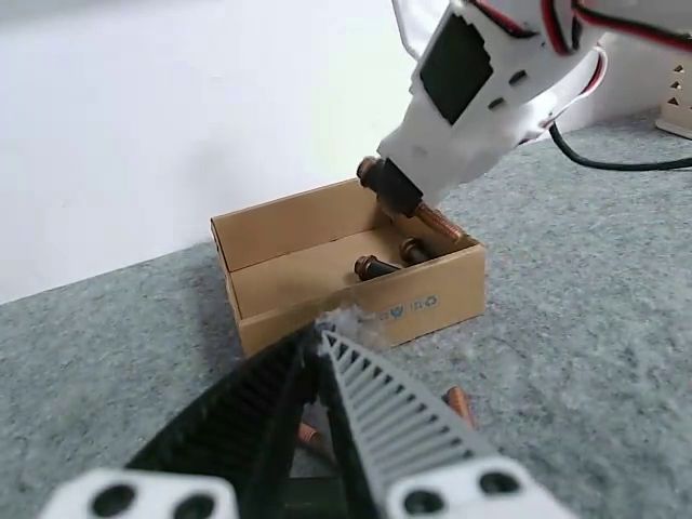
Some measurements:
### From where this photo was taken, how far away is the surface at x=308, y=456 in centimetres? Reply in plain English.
The camera sees the surface at x=308, y=456 at a depth of 25 cm.

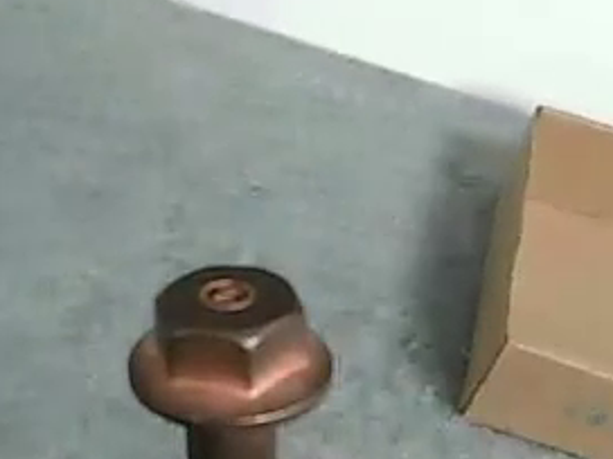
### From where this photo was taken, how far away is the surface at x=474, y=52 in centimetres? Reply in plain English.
The camera sees the surface at x=474, y=52 at a depth of 56 cm.

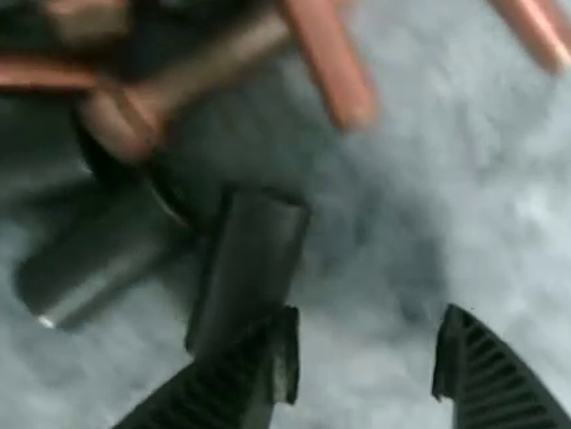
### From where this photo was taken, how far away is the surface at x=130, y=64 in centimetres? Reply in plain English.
The camera sees the surface at x=130, y=64 at a depth of 12 cm.

